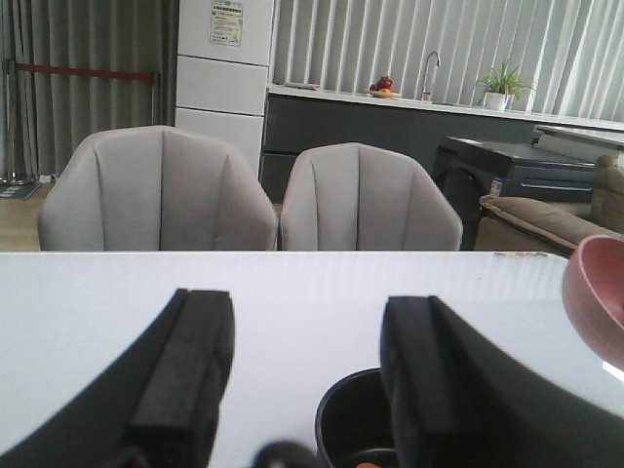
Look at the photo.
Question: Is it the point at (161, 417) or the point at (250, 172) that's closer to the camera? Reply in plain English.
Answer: Should be the point at (161, 417).

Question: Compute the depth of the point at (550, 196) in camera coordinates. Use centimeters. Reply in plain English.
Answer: Roughly 218.7 cm from the viewpoint.

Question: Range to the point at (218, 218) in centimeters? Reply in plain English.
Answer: 112.4 cm.

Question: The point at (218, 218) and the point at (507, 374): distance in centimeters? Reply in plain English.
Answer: I'd say 107.3 cm.

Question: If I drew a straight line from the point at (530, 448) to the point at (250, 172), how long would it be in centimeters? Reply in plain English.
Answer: Somewhere around 110.9 cm.

